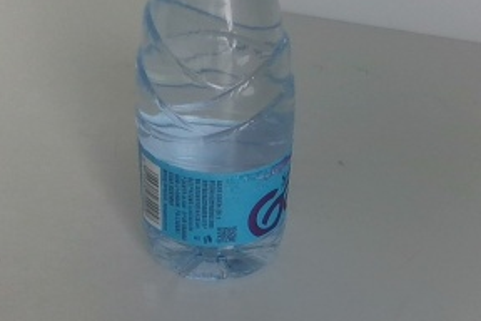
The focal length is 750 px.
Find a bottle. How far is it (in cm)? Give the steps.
Pixel: (216, 82)
Opposite edges: (139, 91), (293, 91)
Size in pixels = 293 - 139 = 154 px
Actual size ~ 6.4 cm
Depth = focal length * actual size / size in pixels = 750 * 6.4 / 154 = 31.2 cm
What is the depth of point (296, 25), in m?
0.630
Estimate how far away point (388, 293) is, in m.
0.357
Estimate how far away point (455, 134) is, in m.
0.505
